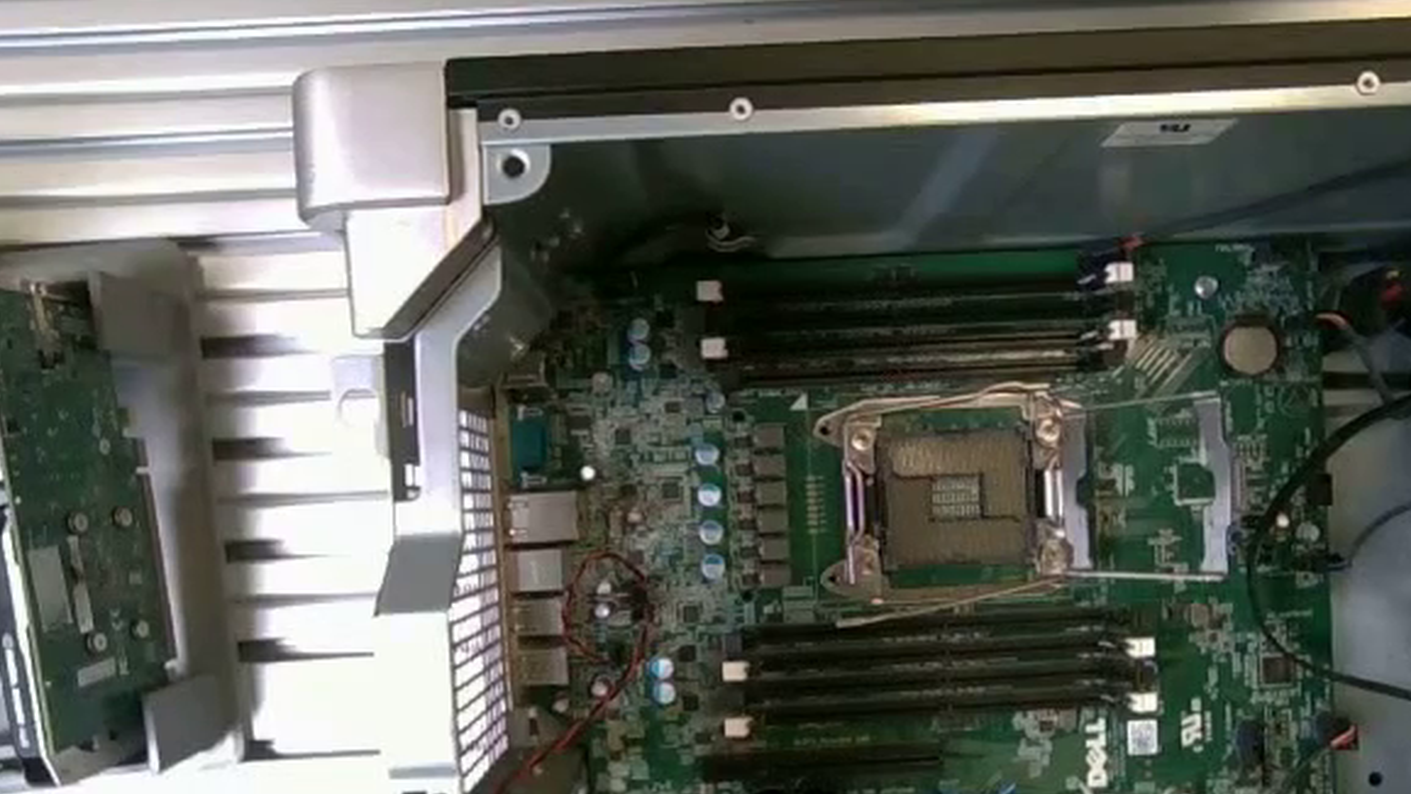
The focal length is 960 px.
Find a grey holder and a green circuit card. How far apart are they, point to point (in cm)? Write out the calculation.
Grey holder: at (198, 726), depth: about 35.7 cm
Green circuit card: at (76, 502), depth: about 31.7 cm
Difference in the image plane: about 8.5 cm
Depth difference = 35.7 - 31.7 = 4.0 cm
Straight-line distance = sqrt(difference in the image plane^2 + depth difference^2) = sqrt(8.5^2 + 4.0^2) = 9.4 cm
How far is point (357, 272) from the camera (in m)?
0.211
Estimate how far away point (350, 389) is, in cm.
37.2
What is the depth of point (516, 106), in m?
0.206
